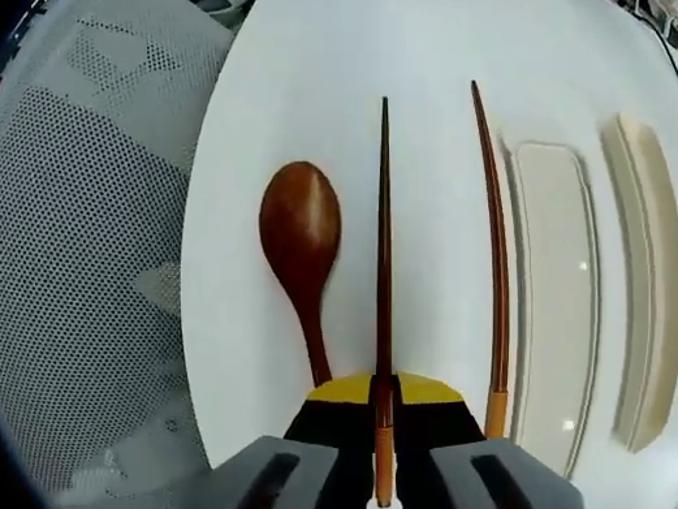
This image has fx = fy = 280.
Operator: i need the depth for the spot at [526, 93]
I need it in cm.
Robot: From the lens, the spot at [526, 93] is about 12.1 centimeters away.
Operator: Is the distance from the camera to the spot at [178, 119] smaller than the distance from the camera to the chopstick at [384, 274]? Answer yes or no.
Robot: no
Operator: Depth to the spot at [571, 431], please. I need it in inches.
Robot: Measured from the camera, the spot at [571, 431] is 3.7 inches away.
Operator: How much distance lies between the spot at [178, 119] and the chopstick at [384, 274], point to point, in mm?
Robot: A string stretched from the spot at [178, 119] to the chopstick at [384, 274] would measure 186 millimeters.
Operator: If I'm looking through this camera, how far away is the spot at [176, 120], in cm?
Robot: The spot at [176, 120] lies at roughly 16.3 centimeters from the camera.
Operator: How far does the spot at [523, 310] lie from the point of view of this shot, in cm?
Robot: Along the camera's viewing axis, the spot at [523, 310] is 11.1 centimeters out.
